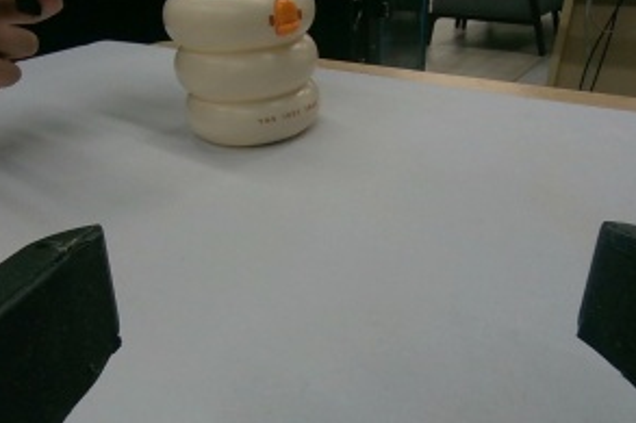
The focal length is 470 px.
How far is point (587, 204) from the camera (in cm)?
25.1
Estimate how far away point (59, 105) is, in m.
0.455
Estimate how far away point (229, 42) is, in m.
0.295
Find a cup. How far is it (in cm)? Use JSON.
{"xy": [242, 61], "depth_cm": 30.4}
